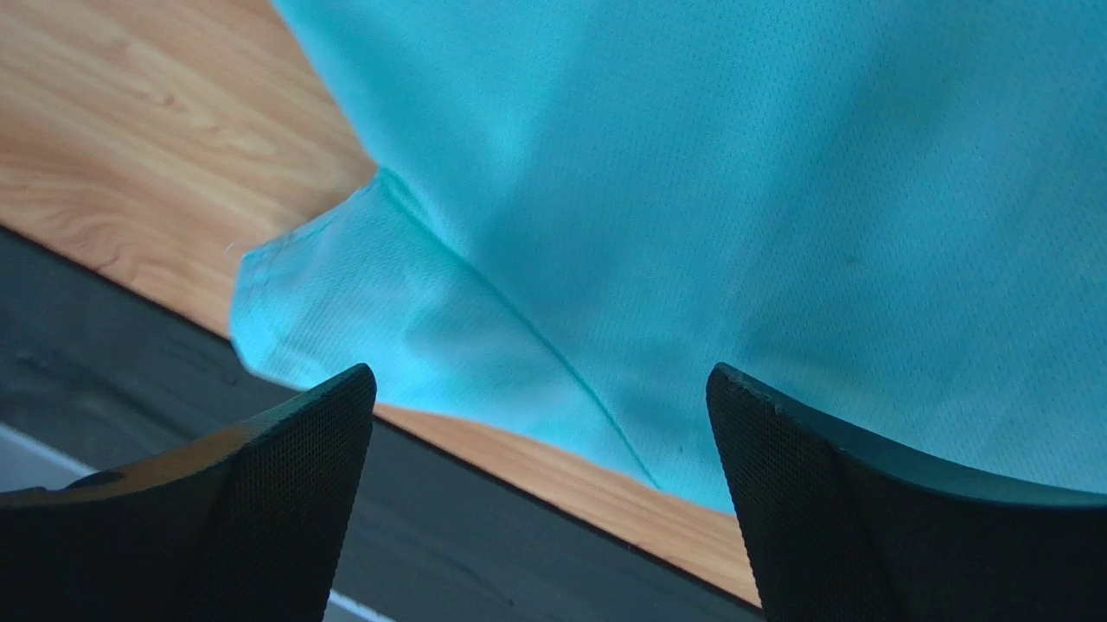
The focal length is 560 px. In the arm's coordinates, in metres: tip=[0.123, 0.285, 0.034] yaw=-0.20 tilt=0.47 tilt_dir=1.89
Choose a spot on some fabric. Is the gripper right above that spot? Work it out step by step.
Fabric: pixel (771, 187)
Where the gripper would land: (563, 333)
Error right in the picture ≈ 0.052 m
Error up in the picture ≈ 0.047 m
Picture right, in the arm's axes = (cos(yaw), sin(yaw)) = (cos(-0.20), sin(-0.20)) = (0.980, -0.199)
Picture up, in the arm's axes = (-sin(yaw), cos(yaw)) = (0.199, 0.980)
Move = error right * picture right + error up * picture up = 0.052 * (0.980, -0.199) + 0.047 * (0.199, 0.980) = (0.060, 0.036) m
New position = tip + move = (0.123, 0.285) + (0.060, 0.036) = (0.183, 0.321) m
Distance to move = sqrt(0.060^2 + 0.036^2) = 0.070 m
Lined up (within 0.02 m)? 0.070 >= 0.02, so no
